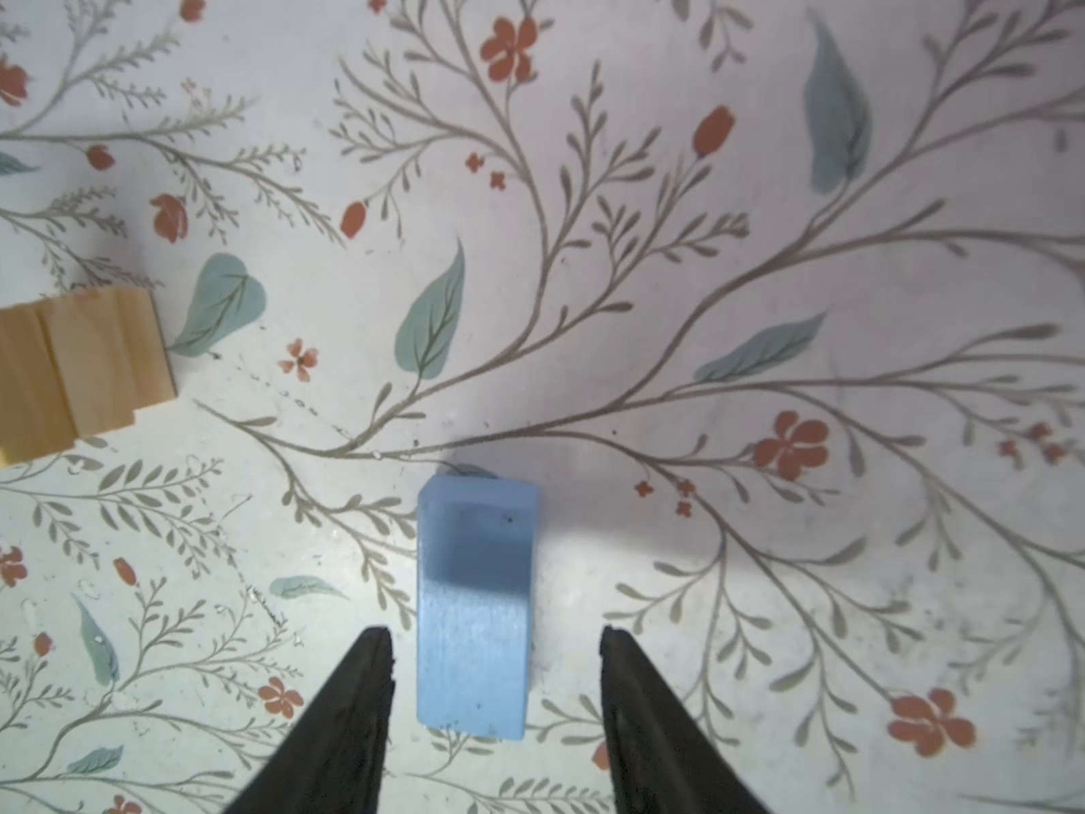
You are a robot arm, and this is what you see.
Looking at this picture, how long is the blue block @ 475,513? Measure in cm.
around 6.2 centimetres
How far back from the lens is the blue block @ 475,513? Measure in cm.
around 10.6 centimetres
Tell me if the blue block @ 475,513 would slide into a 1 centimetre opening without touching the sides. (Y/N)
N
